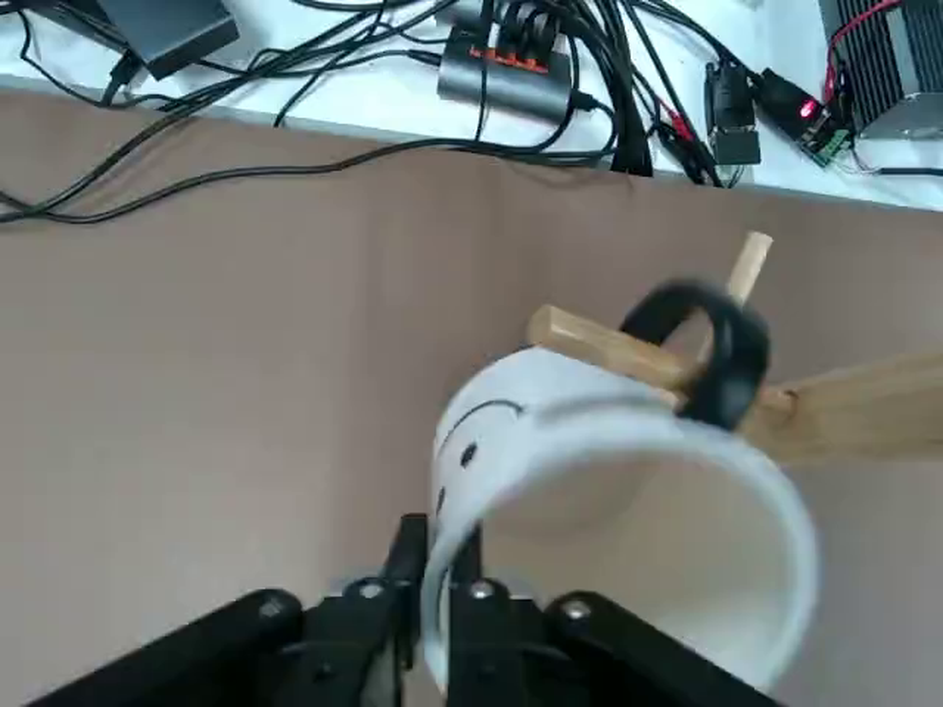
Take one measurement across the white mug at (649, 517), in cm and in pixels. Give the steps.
True span ≈ 10.0 cm
Endpoints: (434, 519), (807, 517)
Span in the image = sqrt((807 - 434)^2 + (519 - 517)^2) = 373 px
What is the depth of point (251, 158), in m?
0.392
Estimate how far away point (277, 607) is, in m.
0.104
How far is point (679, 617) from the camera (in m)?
0.187
